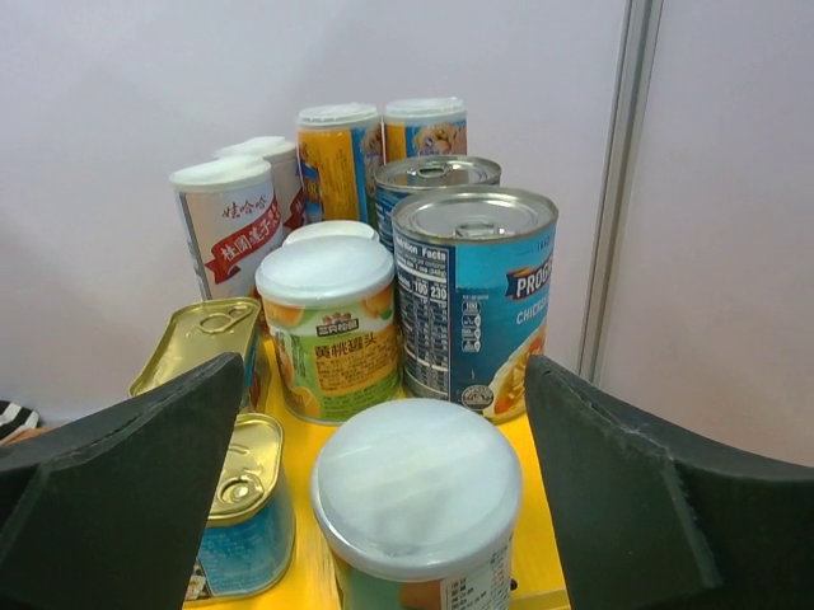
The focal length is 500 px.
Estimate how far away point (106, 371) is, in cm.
80.8
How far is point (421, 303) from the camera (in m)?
0.248
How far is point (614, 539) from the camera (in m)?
0.087
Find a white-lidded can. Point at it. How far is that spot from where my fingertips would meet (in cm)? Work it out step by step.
Where the fingertips would meet: at (381, 367), depth ≈ 14.9 cm
White-lidded can: at (417, 489), depth ≈ 14.8 cm
Ahead = object depth - fingertip depth = 14.8 - 14.9 = -0.1 cm
Right of the fingertips ≈ 1.1 cm
Down from the fingertips ≈ 3.7 cm
Straight-line distance = sqrt(ahead^2 + right^2 + down^2) = sqrt((-0.1)^2 + 1.1^2 + 3.7^2) = 3.9 cm
